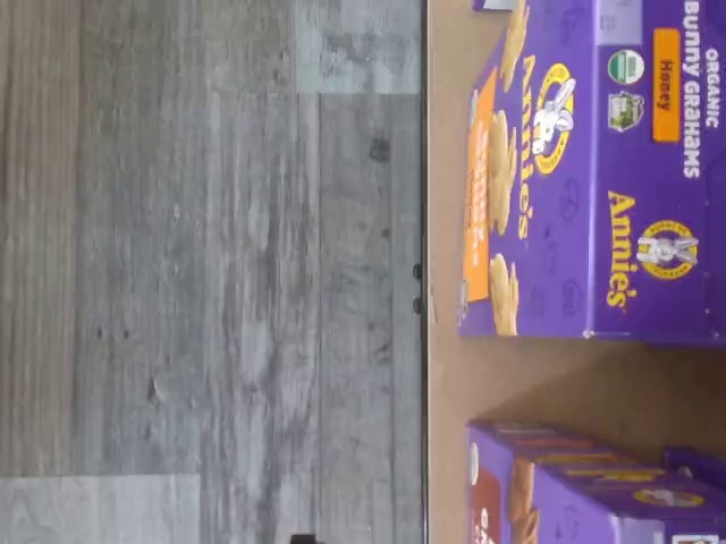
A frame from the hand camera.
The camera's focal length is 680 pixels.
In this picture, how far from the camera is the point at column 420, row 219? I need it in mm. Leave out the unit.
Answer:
457
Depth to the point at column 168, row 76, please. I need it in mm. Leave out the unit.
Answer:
453
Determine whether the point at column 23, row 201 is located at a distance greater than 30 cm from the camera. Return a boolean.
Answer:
True
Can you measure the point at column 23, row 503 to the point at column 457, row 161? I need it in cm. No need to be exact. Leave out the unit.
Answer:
34
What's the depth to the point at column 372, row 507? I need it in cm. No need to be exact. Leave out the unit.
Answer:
44
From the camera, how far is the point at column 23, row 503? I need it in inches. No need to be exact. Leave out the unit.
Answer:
17
